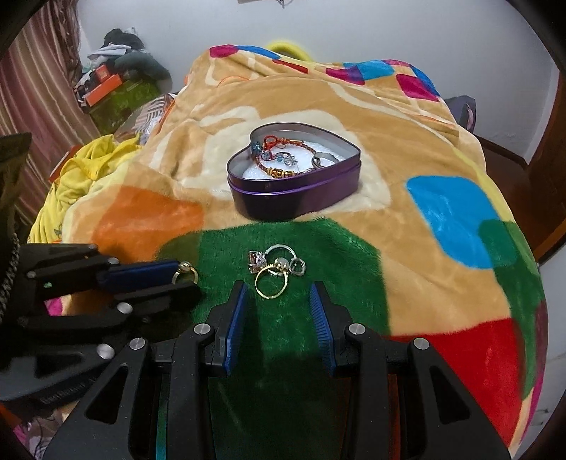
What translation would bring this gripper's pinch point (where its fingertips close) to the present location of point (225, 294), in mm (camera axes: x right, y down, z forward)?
(-31, 0, -3)

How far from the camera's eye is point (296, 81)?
0.270 metres

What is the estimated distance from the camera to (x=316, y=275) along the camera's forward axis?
0.126 meters

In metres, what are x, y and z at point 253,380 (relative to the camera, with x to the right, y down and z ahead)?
(-0.011, 0.074, 0.093)

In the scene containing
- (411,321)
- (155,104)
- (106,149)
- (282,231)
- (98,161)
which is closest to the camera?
(411,321)

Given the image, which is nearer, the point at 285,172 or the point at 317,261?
the point at 317,261

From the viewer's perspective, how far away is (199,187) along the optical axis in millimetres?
191

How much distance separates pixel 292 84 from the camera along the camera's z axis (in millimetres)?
267

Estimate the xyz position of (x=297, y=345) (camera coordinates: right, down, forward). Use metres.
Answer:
(0.011, 0.058, 0.103)

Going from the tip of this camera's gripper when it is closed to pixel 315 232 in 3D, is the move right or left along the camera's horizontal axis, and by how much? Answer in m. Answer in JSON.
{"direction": "right", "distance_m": 0.025}

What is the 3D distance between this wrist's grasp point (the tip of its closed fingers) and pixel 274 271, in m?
0.014

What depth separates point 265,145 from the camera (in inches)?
7.25

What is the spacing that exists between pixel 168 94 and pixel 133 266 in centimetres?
105.3

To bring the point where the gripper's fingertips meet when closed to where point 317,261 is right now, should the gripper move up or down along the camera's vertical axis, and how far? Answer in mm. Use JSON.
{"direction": "up", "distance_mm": 20}

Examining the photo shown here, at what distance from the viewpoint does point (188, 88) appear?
47.9 cm

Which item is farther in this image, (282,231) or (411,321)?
(282,231)

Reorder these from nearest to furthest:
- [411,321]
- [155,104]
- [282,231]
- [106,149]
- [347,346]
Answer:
[347,346] < [411,321] < [282,231] < [106,149] < [155,104]

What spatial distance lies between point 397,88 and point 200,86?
0.530 m

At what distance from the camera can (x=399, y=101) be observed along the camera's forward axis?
1.329ft

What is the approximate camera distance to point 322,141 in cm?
17.7

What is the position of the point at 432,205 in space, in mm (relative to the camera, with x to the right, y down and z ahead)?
(127, -23, 142)

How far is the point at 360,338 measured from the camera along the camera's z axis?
70 millimetres

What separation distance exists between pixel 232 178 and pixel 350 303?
0.362 feet

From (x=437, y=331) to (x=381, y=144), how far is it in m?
0.182

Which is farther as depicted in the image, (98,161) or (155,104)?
(155,104)

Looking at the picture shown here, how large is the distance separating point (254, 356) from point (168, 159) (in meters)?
0.223

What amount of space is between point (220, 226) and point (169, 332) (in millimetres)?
86
